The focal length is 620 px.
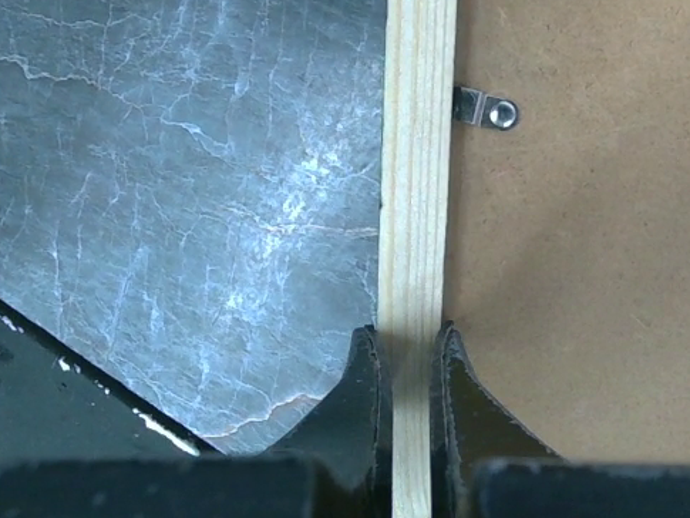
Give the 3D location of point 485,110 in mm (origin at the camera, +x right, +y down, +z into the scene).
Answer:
(42, -44, 178)

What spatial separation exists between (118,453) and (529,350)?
0.529ft

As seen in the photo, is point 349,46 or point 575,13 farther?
point 349,46

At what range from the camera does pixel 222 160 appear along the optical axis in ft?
0.712

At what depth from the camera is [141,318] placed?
0.768ft

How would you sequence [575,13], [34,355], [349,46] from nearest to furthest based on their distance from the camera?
[575,13] → [349,46] → [34,355]

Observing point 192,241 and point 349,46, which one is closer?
point 349,46

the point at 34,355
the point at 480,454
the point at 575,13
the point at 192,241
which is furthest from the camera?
the point at 34,355

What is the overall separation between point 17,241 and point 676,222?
0.228 metres

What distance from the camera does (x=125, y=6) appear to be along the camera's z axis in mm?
217

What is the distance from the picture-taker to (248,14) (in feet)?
0.680

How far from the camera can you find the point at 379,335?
139 millimetres

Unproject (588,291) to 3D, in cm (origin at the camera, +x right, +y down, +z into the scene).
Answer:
(7.5, 1.0, 18.2)

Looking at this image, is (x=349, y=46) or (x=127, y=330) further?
(x=127, y=330)

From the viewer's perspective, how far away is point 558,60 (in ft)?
0.567

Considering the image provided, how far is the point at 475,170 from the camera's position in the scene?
182 mm

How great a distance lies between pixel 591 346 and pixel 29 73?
212mm

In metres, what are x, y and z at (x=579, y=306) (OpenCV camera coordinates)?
(0.073, 0.015, 0.183)

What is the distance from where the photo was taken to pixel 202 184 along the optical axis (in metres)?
0.220

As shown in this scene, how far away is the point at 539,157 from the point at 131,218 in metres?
0.143

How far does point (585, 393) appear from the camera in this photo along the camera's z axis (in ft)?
0.614

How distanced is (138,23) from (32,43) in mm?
40

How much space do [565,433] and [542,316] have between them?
0.131 ft
